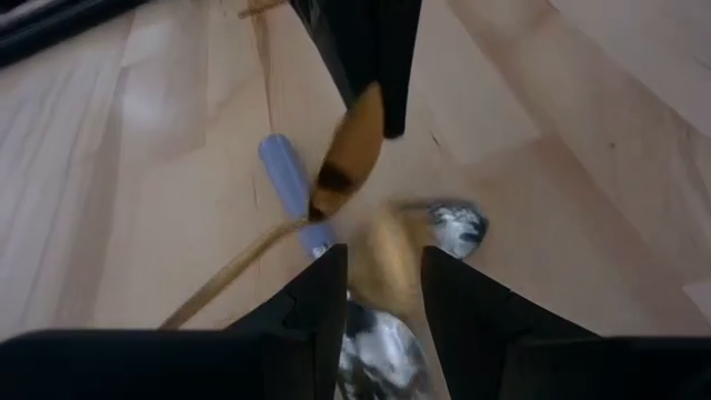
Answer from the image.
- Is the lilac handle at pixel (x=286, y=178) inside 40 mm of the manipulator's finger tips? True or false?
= false
